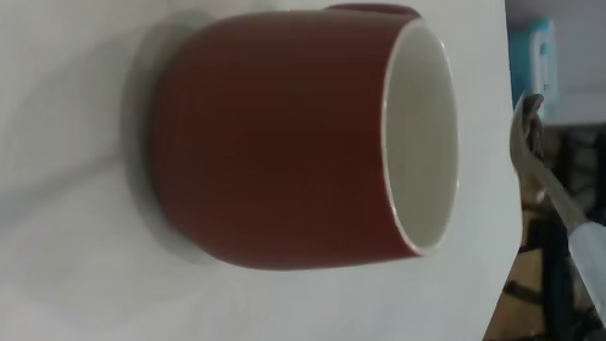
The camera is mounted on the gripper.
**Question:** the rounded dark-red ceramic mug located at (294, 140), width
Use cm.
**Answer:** 11.0 cm

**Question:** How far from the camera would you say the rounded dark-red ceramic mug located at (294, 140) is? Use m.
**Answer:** 0.222 m

